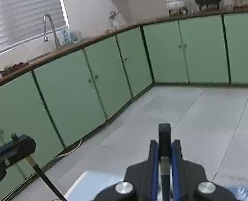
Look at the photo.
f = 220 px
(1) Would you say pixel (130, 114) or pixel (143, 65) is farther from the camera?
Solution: I'd go with pixel (143, 65).
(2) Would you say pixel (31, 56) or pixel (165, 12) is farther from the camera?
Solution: I'd go with pixel (165, 12).
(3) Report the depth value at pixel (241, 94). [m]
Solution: That's 1.79 meters.
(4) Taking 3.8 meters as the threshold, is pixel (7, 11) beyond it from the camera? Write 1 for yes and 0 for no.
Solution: 0
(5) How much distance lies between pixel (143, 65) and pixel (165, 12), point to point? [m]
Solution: Just about 0.85 meters.
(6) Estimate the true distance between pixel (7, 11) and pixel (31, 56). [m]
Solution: It comes to 0.53 meters.
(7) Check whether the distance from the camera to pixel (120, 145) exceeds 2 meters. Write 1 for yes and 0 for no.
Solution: 0
